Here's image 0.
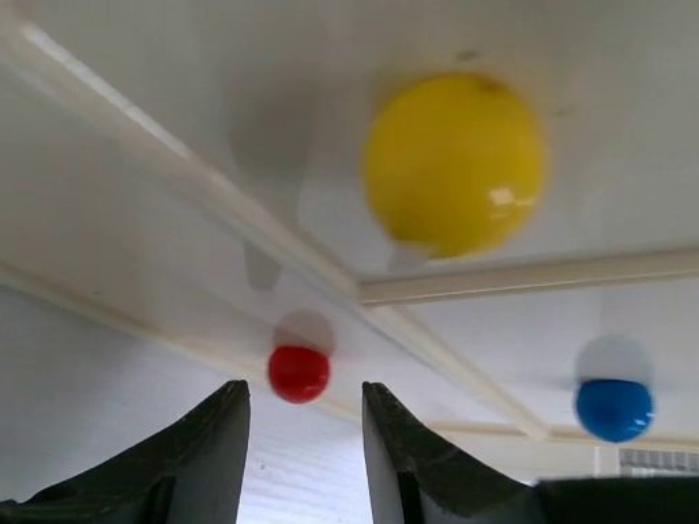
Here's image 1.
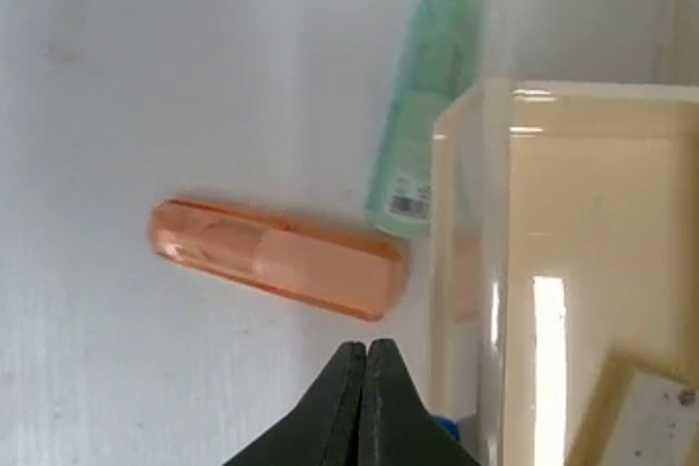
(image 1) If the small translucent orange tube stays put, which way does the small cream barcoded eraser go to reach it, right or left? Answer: left
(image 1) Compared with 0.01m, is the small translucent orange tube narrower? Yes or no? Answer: no
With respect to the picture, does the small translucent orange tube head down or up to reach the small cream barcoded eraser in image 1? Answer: down
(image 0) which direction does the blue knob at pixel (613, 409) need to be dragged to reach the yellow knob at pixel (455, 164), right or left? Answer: left
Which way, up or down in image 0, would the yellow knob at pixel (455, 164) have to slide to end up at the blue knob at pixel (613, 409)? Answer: down
